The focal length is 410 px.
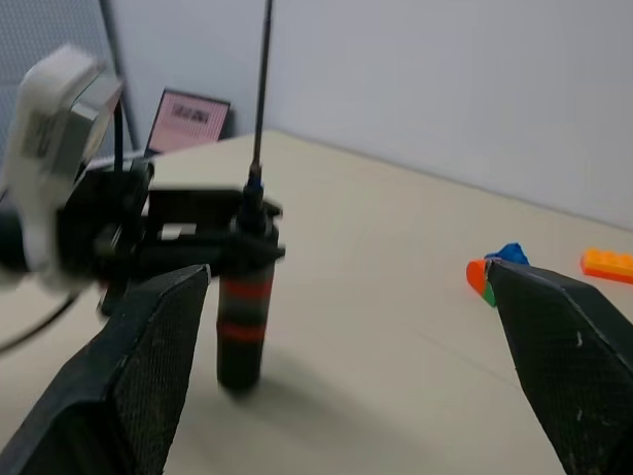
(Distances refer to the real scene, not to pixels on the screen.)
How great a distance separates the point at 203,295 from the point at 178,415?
29 millimetres

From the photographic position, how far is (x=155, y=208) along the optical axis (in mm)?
205

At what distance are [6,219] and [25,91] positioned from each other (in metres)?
0.072

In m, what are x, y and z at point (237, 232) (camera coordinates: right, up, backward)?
(-0.039, 0.002, -0.196)

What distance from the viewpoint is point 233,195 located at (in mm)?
206

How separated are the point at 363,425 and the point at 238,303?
5.09 inches

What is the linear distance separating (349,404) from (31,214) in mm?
235

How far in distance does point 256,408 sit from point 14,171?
21.5 centimetres

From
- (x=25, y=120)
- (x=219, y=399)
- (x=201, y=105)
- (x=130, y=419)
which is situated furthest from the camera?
(x=201, y=105)

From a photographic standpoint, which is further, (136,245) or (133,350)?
(136,245)

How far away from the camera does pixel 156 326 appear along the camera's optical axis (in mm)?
69

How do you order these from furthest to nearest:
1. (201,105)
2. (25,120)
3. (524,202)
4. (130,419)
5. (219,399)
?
(201,105) > (524,202) > (219,399) > (25,120) > (130,419)

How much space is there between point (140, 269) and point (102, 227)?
2.6 cm

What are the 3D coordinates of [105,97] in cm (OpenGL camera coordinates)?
(-8.4, 5.5, -15.7)

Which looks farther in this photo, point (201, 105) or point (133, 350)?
point (201, 105)

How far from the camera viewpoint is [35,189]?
15.4 cm

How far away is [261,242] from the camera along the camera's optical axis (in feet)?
0.652

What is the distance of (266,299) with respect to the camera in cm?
24.8

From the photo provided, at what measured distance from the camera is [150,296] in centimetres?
7.4

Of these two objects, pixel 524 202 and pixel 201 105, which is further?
pixel 201 105

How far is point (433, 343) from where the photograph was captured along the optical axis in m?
0.360

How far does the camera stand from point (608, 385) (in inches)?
2.46

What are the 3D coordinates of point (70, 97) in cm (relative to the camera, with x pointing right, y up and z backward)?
(-9.0, 5.1, -14.4)
